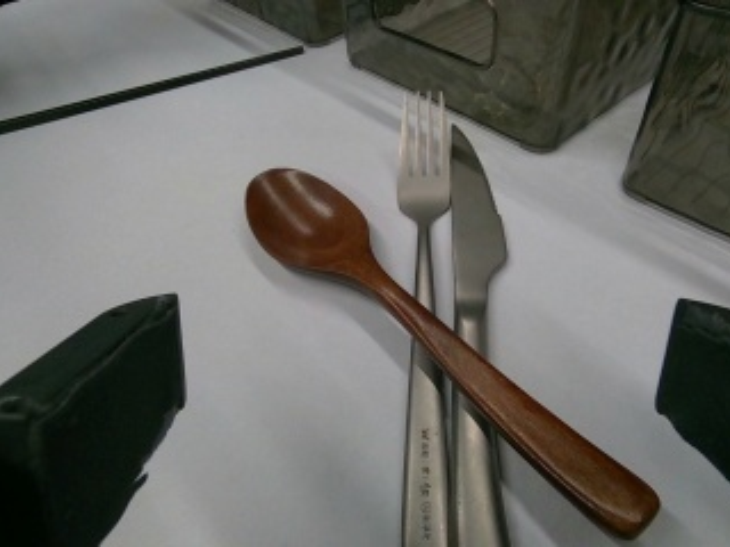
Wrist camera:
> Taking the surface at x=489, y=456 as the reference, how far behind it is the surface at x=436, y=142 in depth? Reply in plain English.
Approximately 0.105 m.
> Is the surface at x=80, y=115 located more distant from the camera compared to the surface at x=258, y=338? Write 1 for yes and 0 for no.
1
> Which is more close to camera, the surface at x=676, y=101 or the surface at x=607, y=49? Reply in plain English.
Looks like the surface at x=676, y=101.
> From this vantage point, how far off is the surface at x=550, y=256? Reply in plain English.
0.188 m or so.
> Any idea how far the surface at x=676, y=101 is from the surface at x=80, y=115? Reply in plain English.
Just about 0.316 m.
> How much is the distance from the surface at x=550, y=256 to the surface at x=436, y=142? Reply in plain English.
Around 0.087 m.
